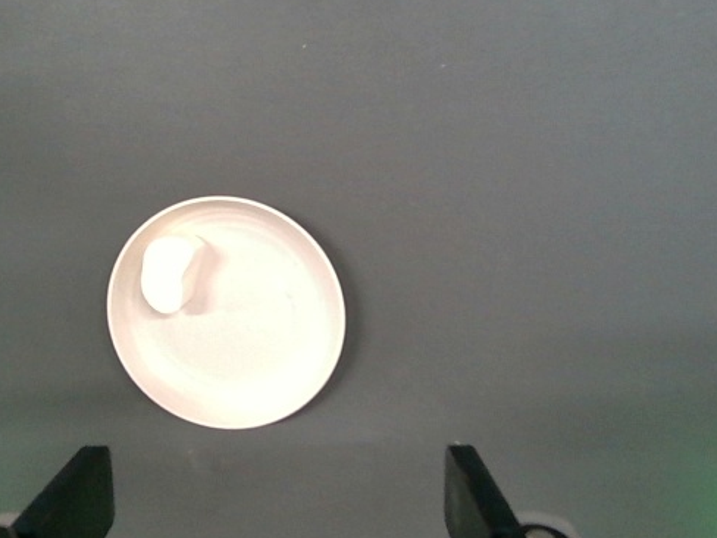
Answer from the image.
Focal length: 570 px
Operator: Please work out how wide the plate located at (247, 352) is.
Robot: 19.6 cm
